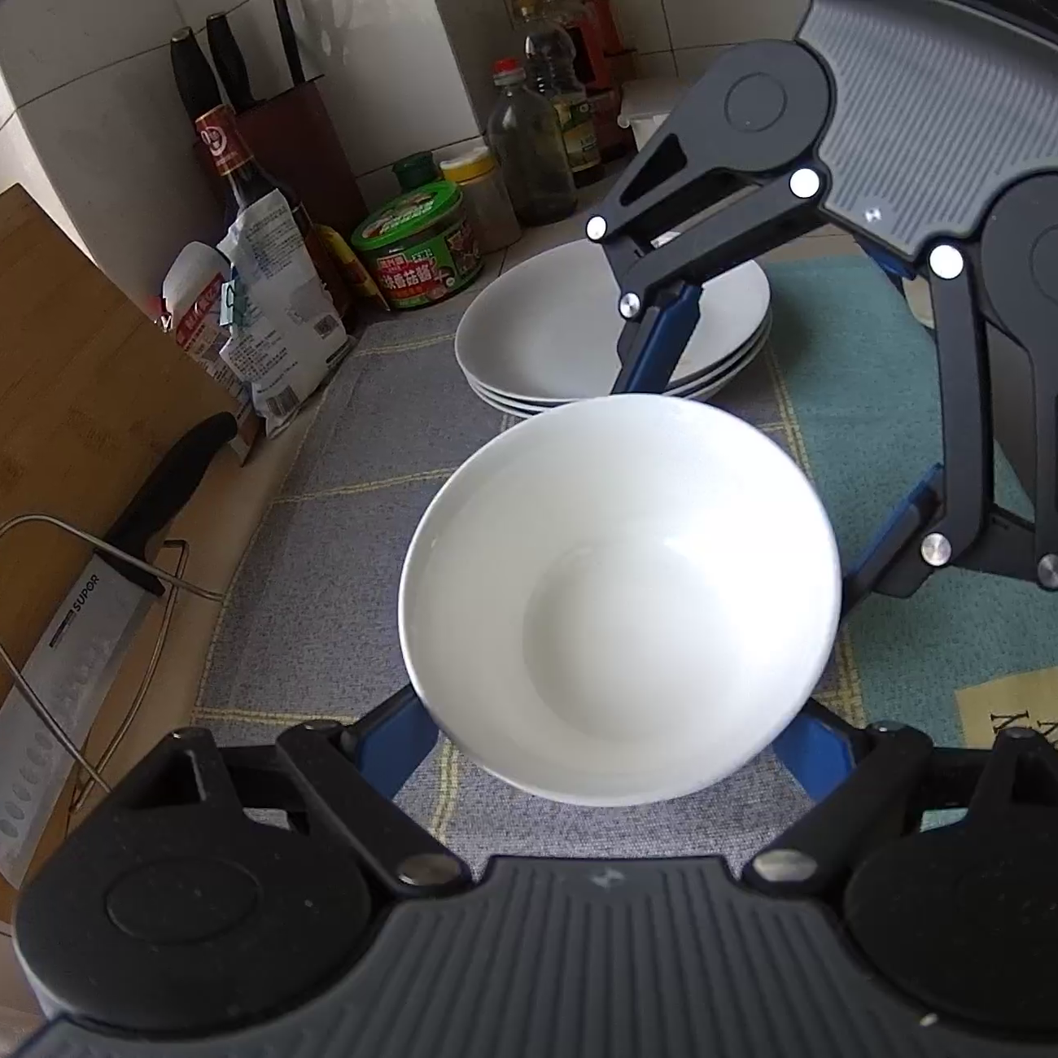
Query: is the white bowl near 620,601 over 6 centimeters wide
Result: Yes.
